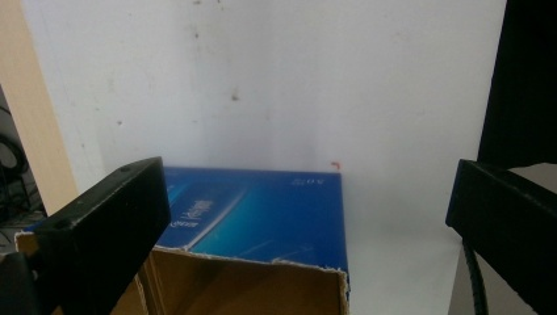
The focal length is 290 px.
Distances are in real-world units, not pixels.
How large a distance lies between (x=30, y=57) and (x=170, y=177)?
9.45 inches

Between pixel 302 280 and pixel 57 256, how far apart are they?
0.263 metres

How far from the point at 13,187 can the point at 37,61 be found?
1293 millimetres

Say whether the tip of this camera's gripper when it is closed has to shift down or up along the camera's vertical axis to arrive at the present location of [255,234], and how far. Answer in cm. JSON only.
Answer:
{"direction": "down", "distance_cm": 4.9}

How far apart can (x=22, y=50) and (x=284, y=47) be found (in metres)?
0.329

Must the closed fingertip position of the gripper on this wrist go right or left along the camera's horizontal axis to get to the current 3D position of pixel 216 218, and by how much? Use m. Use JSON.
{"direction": "left", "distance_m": 0.061}

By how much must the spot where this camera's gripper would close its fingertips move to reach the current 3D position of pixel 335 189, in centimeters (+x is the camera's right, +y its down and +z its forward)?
(4.7, 2.4, 16.9)

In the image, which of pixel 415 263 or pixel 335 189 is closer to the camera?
pixel 335 189

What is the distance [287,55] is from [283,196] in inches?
5.64

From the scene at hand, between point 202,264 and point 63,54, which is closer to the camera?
point 202,264

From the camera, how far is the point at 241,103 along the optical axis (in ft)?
1.042

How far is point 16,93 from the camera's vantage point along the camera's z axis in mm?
383

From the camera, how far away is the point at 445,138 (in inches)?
11.52

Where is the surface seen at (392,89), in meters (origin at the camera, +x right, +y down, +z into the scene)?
(0.114, -0.068, 0.286)

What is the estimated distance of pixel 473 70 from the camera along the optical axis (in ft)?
0.883

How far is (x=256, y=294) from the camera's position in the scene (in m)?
0.277

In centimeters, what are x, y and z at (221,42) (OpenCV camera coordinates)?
(-6.1, -12.2, 30.0)

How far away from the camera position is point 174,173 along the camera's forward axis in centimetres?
33.3

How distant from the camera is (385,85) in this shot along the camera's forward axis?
0.939 feet

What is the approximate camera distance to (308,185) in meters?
0.294

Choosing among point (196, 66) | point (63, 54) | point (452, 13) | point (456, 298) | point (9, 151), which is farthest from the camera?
point (9, 151)

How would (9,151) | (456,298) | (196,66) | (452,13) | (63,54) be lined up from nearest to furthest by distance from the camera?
(452,13)
(196,66)
(63,54)
(456,298)
(9,151)

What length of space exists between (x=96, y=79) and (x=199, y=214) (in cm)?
22.9

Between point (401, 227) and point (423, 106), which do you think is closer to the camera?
point (423, 106)

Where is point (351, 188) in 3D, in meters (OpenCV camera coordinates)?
(0.083, 0.035, 0.328)

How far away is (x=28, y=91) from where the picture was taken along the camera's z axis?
14.76 inches

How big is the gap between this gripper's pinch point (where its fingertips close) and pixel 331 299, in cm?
19.9
